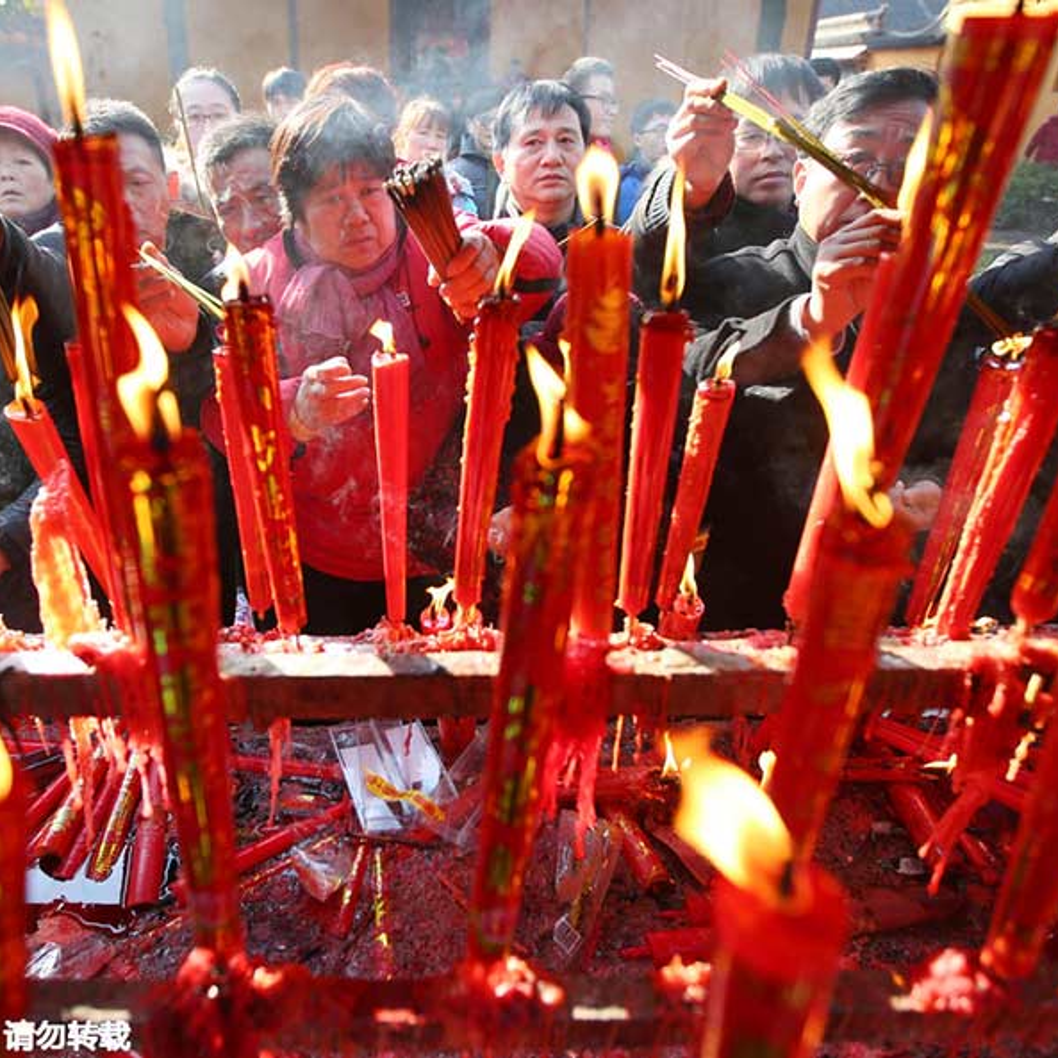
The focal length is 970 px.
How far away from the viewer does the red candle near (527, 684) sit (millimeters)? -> It's 526 millimeters away.
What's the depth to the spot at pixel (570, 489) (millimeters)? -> Looks like 474 millimeters.
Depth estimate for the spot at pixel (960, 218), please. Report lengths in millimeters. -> It's roughly 549 millimeters from the lens.
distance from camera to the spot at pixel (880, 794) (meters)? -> 0.934 meters from the camera.
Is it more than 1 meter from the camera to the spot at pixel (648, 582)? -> no
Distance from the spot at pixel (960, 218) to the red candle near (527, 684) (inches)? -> Estimated: 14.2 inches.
